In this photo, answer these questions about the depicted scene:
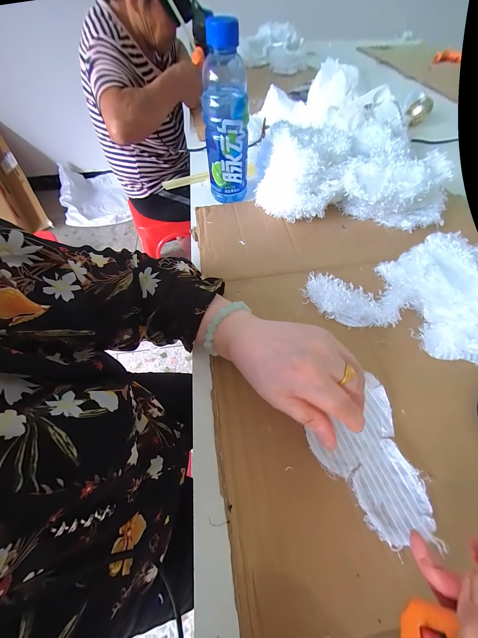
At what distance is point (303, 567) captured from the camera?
0.172 m

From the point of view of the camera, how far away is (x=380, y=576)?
171mm

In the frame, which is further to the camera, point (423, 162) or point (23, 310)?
point (423, 162)

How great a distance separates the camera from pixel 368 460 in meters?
0.205

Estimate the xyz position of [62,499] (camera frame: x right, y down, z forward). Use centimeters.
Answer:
(-12.9, 13.2, 15.3)

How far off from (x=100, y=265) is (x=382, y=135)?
51.6 centimetres

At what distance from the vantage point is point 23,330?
0.501ft

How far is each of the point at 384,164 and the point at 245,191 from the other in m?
0.238

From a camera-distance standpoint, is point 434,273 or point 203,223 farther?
point 203,223

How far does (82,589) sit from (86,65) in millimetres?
1012

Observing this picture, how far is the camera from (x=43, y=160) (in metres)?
1.756

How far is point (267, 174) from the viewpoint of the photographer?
1.240 feet

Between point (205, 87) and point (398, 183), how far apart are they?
0.327 metres

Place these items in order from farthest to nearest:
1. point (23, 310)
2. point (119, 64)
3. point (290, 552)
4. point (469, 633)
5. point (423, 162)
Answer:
point (119, 64) > point (423, 162) > point (290, 552) > point (23, 310) > point (469, 633)

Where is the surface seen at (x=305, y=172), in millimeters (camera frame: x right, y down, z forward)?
(104, -229, 329)

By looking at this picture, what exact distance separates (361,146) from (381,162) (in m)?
0.115

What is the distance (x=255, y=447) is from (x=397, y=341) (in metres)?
0.217

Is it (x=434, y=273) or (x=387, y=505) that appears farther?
(x=434, y=273)

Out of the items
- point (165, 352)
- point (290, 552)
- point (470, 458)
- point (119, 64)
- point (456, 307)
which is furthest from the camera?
point (165, 352)

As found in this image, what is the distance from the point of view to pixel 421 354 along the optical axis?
10.33 inches

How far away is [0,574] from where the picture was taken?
12.1 cm

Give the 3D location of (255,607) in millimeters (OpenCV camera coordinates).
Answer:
(13, 225, 164)

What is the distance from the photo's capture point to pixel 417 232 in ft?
1.208
